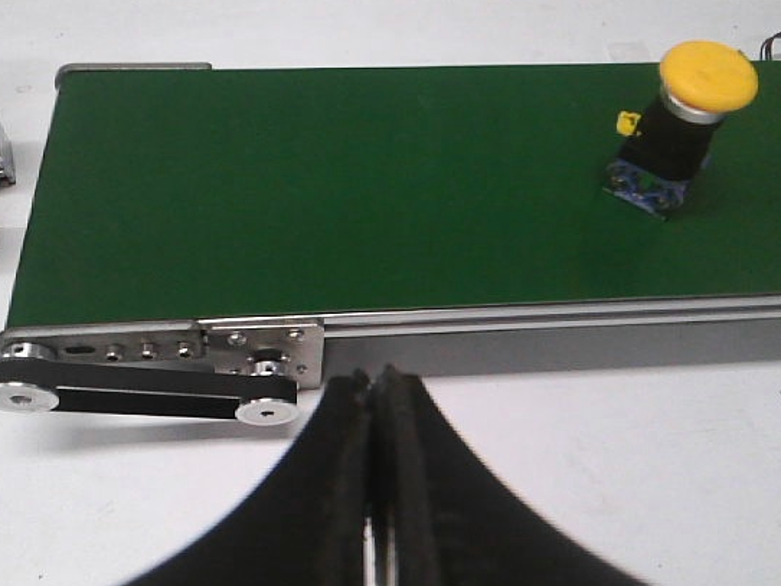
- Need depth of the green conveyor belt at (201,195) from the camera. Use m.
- From the lens, the green conveyor belt at (201,195) is about 0.328 m away.
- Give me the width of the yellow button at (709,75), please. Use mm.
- In reality, the yellow button at (709,75) is 39 mm wide.
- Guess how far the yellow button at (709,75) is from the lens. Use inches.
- Along the camera's viewing axis, the yellow button at (709,75) is 11.5 in out.
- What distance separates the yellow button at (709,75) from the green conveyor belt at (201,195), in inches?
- Taking depth into account, the yellow button at (709,75) and the green conveyor belt at (201,195) are 8.9 in apart.
